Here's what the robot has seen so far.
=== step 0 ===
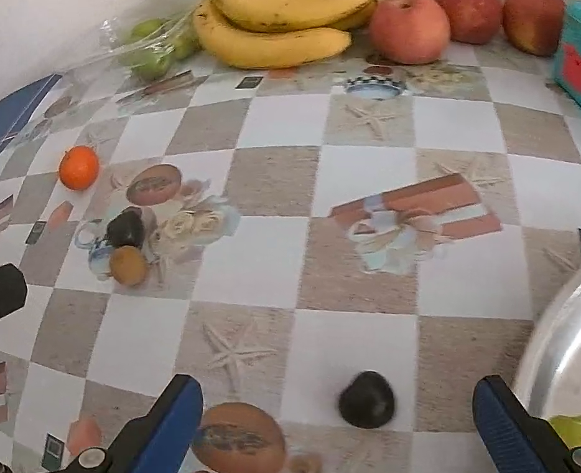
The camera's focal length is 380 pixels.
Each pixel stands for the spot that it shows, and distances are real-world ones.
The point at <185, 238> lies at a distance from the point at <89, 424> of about 14 cm.
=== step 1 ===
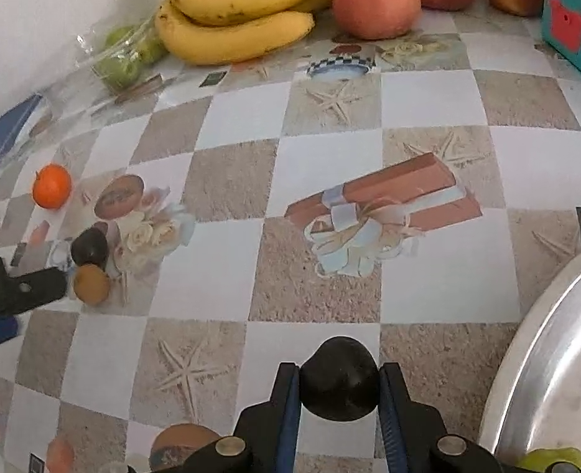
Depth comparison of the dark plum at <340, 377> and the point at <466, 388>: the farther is the point at <466, 388>.
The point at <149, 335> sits 20 cm from the camera.
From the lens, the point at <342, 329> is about 17 cm away.
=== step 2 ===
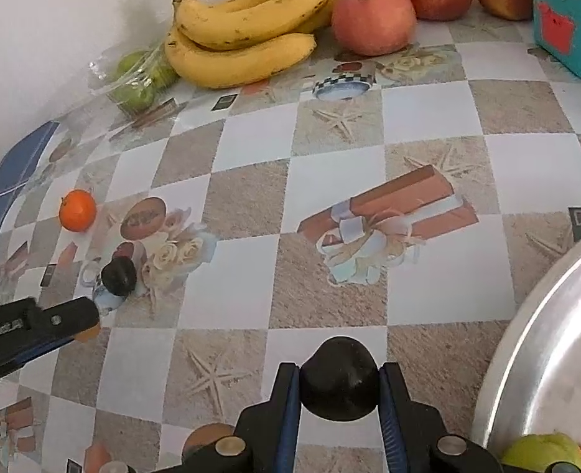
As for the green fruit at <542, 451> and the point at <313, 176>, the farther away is the point at <313, 176>.
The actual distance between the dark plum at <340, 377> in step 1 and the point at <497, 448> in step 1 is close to 6 cm.
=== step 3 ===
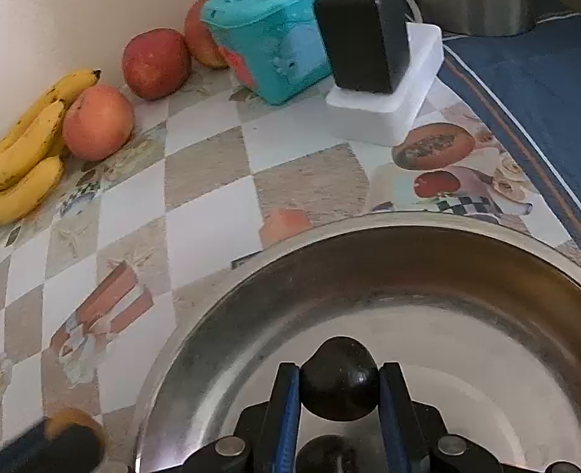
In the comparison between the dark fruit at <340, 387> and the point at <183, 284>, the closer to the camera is the dark fruit at <340, 387>.
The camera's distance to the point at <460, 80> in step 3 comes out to 24 cm.
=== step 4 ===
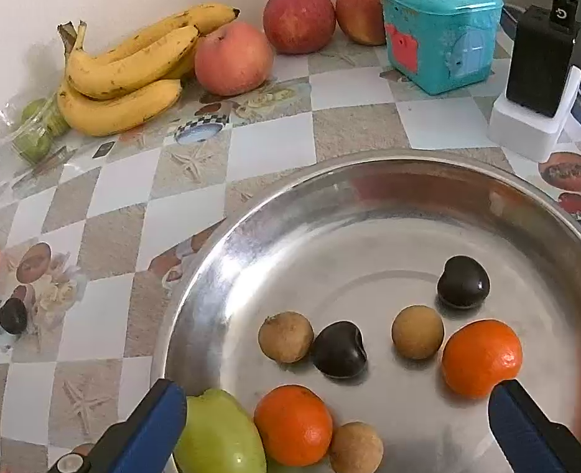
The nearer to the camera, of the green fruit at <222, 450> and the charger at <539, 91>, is the green fruit.
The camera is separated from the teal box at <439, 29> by 23 cm.
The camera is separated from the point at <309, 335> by 18 cm.
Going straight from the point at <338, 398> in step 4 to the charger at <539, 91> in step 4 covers 22 cm.
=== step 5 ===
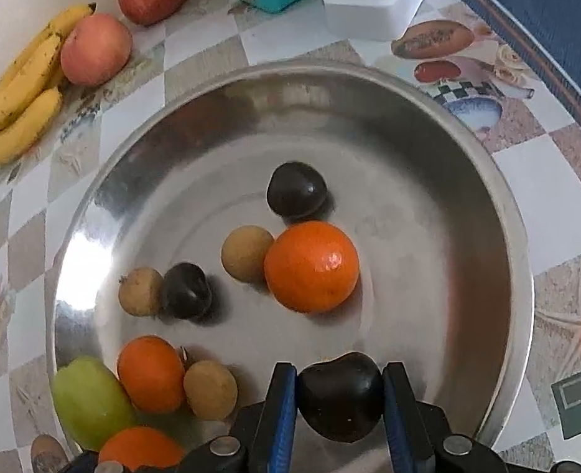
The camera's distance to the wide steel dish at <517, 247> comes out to 11 cm.
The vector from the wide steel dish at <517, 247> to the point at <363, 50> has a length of 16 cm.
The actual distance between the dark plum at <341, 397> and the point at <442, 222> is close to 9 cm.
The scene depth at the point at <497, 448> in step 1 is 10 cm.
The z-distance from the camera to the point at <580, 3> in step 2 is 17 cm.
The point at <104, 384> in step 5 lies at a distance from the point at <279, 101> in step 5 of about 16 cm.
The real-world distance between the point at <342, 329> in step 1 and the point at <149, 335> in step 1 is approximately 11 cm.
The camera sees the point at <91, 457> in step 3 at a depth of 10 cm.
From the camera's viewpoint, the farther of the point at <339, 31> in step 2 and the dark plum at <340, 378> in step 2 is the point at <339, 31> in step 2.
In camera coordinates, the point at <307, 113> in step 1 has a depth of 25 cm.
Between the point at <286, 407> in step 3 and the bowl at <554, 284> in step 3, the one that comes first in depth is the point at <286, 407> in step 3.
